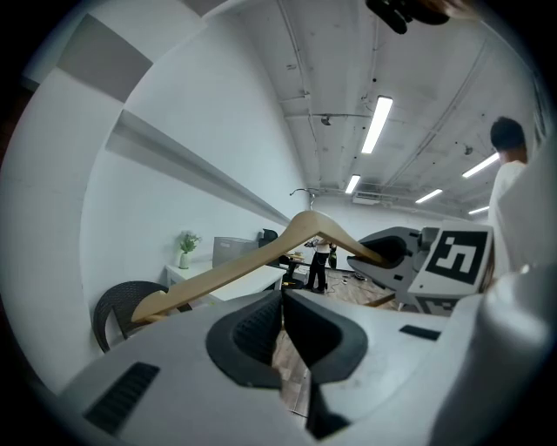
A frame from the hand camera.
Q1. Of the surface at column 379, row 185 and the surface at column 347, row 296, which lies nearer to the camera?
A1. surface at column 347, row 296

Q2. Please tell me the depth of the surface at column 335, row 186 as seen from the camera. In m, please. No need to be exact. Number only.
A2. 4.9

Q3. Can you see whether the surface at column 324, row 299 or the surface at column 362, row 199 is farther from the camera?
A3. surface at column 362, row 199

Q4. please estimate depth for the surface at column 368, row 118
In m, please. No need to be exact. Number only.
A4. 1.6

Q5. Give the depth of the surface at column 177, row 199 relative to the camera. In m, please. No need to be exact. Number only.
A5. 0.8

